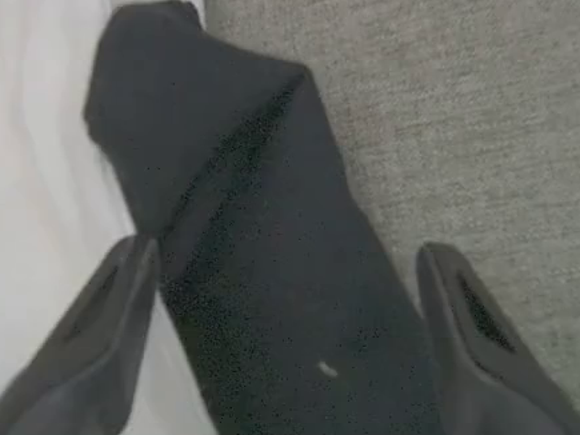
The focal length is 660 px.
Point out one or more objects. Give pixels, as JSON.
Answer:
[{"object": "protruding black sleeve", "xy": [263, 251]}]

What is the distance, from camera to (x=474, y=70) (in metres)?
0.124

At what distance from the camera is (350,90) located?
133 millimetres

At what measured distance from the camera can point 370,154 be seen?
12.8 cm

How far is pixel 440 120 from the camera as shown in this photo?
124 millimetres

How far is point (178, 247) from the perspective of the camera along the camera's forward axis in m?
0.126

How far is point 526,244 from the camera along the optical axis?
113 millimetres

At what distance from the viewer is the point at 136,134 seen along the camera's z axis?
0.125 meters

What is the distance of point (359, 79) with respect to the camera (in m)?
0.133
